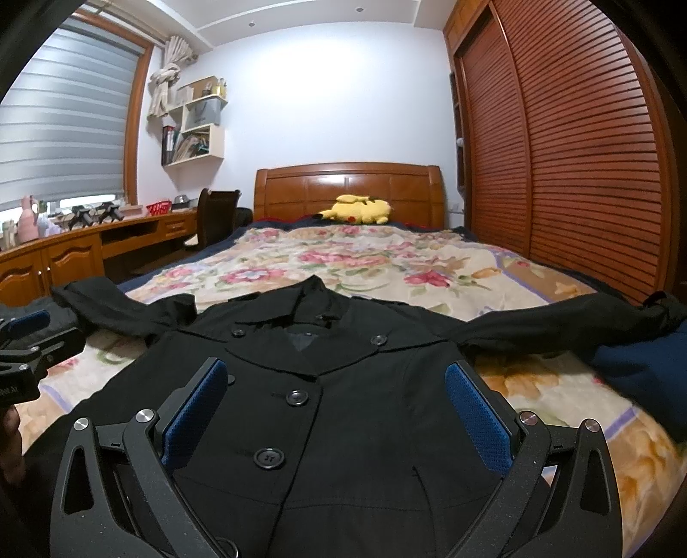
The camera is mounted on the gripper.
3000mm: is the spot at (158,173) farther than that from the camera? no
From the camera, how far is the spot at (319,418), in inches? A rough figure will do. approximately 9in
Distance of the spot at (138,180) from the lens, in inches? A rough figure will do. approximately 61in
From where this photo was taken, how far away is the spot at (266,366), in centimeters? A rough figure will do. approximately 32cm
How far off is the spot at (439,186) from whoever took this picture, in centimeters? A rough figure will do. approximately 183cm
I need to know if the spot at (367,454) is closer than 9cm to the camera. no
